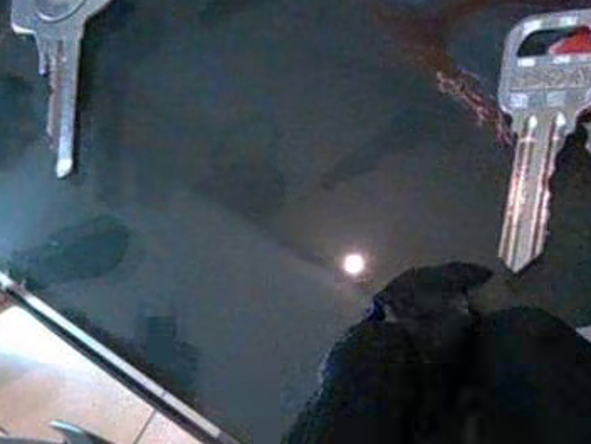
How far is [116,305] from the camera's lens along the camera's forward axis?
0.463 ft

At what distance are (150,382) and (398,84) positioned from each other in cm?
7.5

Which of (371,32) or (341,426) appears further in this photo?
(371,32)

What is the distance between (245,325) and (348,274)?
2.2 centimetres

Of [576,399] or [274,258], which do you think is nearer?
[576,399]

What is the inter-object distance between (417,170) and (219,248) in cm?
4.2

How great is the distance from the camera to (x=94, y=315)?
14.3 cm

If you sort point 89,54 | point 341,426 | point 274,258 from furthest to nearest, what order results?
point 89,54 → point 274,258 → point 341,426

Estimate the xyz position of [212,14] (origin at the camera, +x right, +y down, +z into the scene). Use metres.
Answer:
(-0.018, -0.045, 0.157)

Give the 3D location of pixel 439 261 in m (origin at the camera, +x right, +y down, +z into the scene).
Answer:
(0.026, 0.007, 0.119)

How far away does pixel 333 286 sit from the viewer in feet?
0.41

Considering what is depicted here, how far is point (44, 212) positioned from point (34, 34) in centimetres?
4.3

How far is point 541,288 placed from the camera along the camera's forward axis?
0.366 feet

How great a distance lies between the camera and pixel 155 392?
133 millimetres

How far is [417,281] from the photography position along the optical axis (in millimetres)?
112

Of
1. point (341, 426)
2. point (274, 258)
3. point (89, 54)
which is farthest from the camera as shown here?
point (89, 54)

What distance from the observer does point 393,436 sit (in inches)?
2.61

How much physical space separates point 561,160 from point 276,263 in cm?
5.6

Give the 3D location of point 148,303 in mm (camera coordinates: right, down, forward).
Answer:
(-29, 16, 139)

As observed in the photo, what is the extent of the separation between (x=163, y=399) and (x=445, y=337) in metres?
0.06

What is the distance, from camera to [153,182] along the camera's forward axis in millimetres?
148

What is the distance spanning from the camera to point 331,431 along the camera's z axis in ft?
0.22
